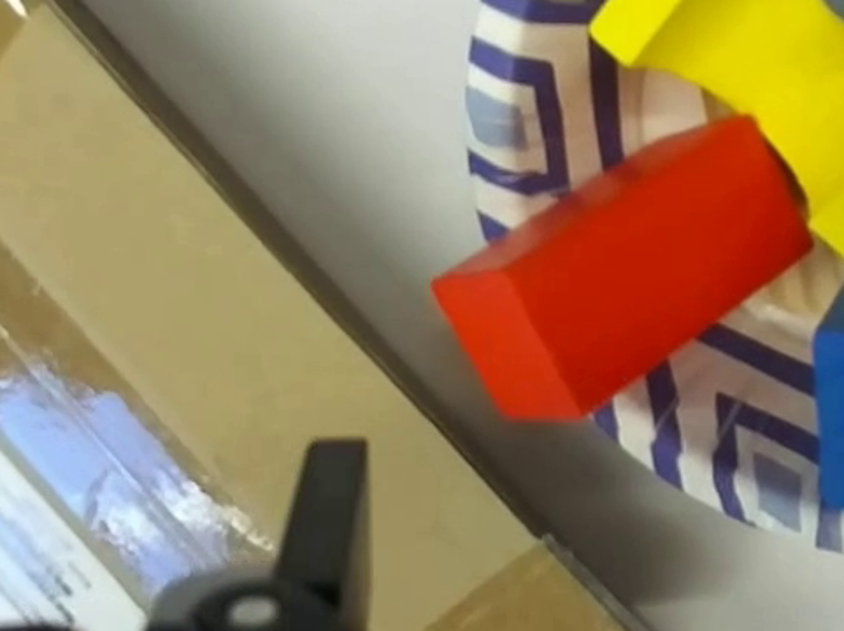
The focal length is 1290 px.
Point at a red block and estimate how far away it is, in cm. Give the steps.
Pixel: (578, 300)
Edges: (476, 368), (785, 172)
Size in the image = √((785 − 476)² + (368 − 172)²) = 366 px
Actual size ≈ 6.4 cm
Depth = focal length × actual size / size in the image = 1290 × 6.4 / 366 = 22.6 cm
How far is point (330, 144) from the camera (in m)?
0.298
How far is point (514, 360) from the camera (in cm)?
21.9
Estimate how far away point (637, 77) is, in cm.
24.7
